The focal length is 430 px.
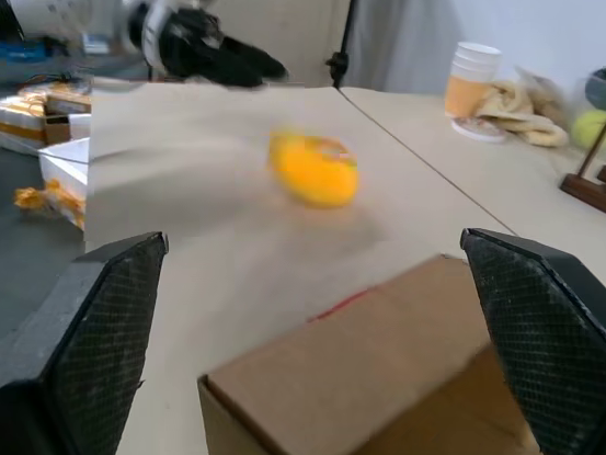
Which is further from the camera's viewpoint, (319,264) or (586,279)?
(319,264)

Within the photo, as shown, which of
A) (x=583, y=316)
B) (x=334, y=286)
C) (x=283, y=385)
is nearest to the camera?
(x=583, y=316)

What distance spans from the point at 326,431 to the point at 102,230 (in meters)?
0.287

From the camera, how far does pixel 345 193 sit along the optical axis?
42.3cm

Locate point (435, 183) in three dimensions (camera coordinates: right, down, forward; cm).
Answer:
(15.6, -5.2, 51.1)

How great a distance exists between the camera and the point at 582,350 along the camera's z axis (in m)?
0.065

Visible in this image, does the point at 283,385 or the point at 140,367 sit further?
the point at 283,385

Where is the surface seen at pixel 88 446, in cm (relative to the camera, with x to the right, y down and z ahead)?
(-3.2, 3.2, 6.4)

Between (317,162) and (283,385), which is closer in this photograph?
(283,385)

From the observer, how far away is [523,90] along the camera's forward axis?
2.450 feet

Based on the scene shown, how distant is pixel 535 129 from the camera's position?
0.700 metres

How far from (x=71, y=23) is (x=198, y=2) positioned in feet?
0.360

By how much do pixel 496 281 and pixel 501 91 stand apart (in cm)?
79.2

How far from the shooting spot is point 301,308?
1.010 feet

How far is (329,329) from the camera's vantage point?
0.532 feet

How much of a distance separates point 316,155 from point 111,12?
21.7 centimetres

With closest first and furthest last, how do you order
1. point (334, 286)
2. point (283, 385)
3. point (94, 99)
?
point (283, 385) → point (334, 286) → point (94, 99)

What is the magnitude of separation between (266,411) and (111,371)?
66 millimetres

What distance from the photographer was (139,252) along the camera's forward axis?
0.286 feet

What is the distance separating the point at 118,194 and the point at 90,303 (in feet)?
1.160

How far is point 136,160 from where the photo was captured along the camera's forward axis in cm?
44.2

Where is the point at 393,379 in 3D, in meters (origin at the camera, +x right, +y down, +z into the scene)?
(0.030, 0.050, 0.143)

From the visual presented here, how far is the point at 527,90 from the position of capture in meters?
0.760
